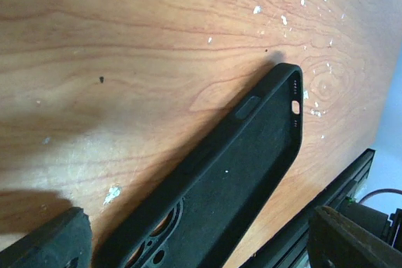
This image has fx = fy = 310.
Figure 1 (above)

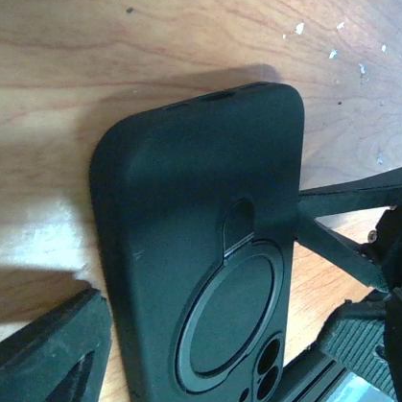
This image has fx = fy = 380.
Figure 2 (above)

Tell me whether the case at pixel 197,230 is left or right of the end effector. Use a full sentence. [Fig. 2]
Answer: Aligning the TCP with the case at pixel 197,230 requires a shift to the left.
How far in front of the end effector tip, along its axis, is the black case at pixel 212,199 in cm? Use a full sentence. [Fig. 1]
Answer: The forward distance from the fingertips along the approach axis to the black case at pixel 212,199 is 5.2cm.
